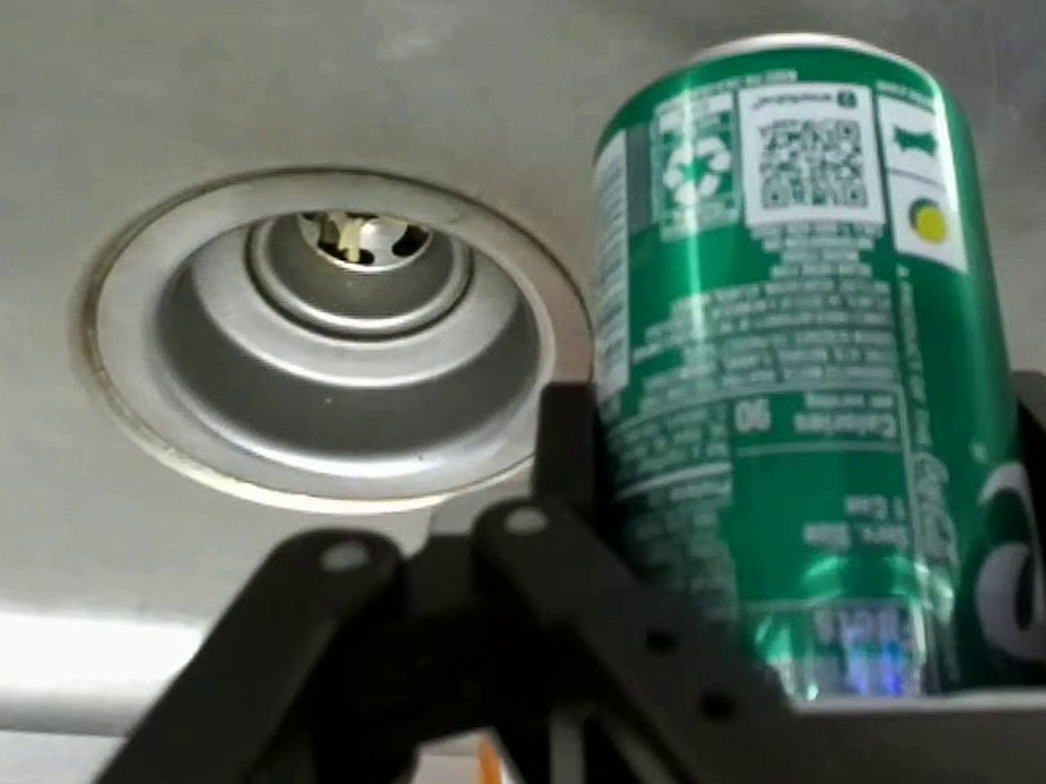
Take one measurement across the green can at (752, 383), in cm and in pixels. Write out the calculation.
Real size: about 5.2 cm
Edge pixels: (600, 408), (1003, 344)
Size in pixels = sqrt((1003 - 600)^2 + (408 - 344)^2) = 408 px
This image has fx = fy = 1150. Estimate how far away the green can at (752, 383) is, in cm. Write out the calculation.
Distance from the camera = focal length * real size / size in pixels = 1150 * 5.2 / 408 = 14.7 cm
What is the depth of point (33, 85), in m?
0.20
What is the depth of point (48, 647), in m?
0.31
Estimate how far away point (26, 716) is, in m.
0.31
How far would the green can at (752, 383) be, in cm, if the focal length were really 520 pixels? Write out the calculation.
Distance from the camera = focal length * real size / size in pixels = 520 * 5.2 / 408 = 6.6 cm
